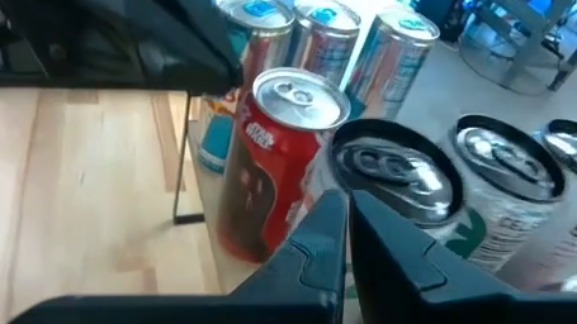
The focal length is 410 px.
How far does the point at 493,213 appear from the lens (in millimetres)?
159

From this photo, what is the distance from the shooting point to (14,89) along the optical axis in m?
0.565

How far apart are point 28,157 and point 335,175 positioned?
18.50 inches

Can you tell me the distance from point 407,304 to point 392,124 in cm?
11.1

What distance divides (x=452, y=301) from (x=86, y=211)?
0.468 metres

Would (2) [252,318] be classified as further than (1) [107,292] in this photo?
No

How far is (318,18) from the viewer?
284 millimetres

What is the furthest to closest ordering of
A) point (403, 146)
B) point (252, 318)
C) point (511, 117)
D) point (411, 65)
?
point (511, 117) > point (411, 65) > point (403, 146) > point (252, 318)

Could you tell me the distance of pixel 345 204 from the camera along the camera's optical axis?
0.312 feet

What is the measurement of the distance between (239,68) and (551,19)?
11.277 feet

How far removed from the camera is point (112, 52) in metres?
0.150

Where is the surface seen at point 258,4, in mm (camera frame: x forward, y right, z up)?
(273, -20, 106)

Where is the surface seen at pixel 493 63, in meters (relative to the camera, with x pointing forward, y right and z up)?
(3.330, 1.740, 0.830)

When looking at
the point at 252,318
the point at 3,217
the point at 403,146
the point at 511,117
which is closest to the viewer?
the point at 252,318

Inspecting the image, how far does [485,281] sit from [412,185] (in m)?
0.087

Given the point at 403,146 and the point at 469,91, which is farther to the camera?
the point at 469,91

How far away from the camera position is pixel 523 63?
2.991 m

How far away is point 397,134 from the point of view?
0.163 m

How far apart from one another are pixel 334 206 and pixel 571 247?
0.549 ft

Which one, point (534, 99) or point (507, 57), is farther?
point (507, 57)

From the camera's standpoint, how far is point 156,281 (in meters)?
0.418

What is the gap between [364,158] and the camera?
15.0 centimetres

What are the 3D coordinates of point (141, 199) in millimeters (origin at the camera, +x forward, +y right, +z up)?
(486, -167, -42)
